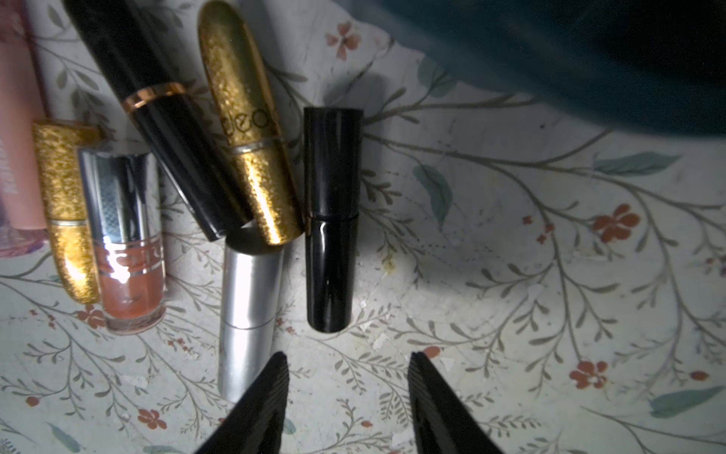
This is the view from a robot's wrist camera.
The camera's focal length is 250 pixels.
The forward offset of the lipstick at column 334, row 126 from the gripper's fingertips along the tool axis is 0.022 meters.
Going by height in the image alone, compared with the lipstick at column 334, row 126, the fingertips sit lower.
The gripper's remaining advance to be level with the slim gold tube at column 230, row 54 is 0.028 meters.
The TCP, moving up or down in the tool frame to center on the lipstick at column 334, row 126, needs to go 0.077 meters up.
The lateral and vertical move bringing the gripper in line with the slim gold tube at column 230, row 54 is 0.038 meters to the left and 0.096 meters up.
